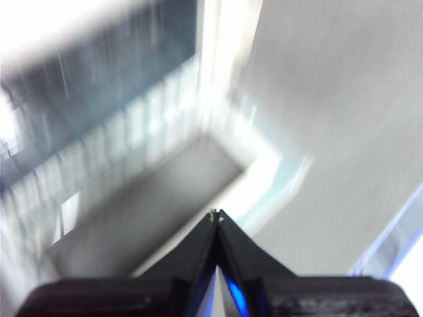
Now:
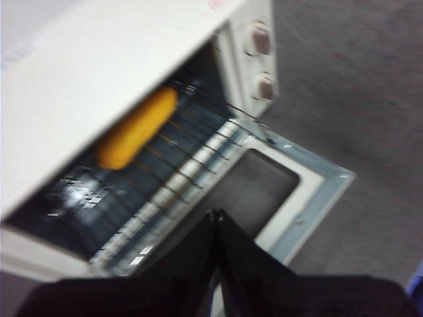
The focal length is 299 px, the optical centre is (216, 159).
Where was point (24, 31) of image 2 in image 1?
out of view
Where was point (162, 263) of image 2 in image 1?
on the gripper
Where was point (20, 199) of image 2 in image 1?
out of view
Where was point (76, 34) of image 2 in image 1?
out of view
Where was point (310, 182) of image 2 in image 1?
[264, 168]
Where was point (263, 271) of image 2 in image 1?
on the gripper
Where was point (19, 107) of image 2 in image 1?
out of view
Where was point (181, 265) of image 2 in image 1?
on the gripper
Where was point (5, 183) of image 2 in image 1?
out of view
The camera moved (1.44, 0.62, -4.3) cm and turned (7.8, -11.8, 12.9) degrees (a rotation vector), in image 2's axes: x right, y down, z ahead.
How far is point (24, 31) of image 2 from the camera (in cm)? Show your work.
In image 1: out of view, so can't triangulate
Depth ≈ 35.6 cm
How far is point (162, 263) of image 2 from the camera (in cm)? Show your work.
In image 1: it moves with the camera, so can't triangulate
Depth ≈ 8.5 cm
